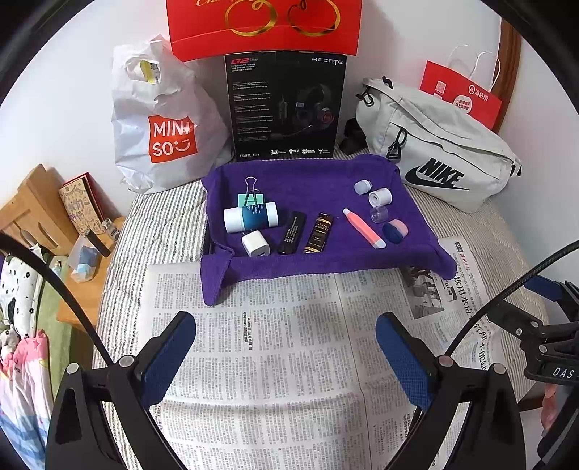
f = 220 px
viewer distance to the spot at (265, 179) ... 38.3 centimeters.
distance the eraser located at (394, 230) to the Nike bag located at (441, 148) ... 21.0 centimeters.
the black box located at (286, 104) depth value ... 34.3 centimeters.
